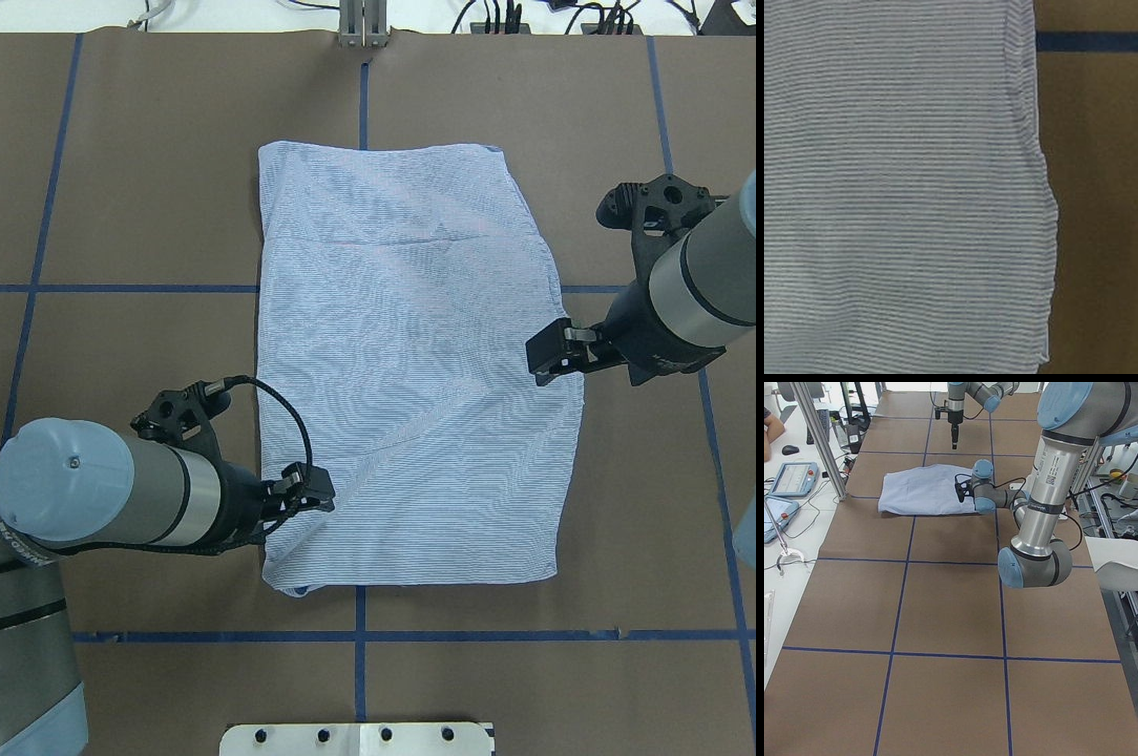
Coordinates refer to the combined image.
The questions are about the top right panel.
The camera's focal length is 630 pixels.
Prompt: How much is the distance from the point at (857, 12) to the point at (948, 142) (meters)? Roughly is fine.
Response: 0.08 meters.

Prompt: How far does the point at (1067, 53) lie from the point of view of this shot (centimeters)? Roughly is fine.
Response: 32 centimeters.

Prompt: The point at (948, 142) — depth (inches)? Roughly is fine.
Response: 12 inches.

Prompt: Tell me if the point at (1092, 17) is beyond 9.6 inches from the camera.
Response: Yes.

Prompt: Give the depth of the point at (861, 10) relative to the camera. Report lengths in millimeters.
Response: 314 millimeters.

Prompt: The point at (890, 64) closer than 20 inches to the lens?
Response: Yes.

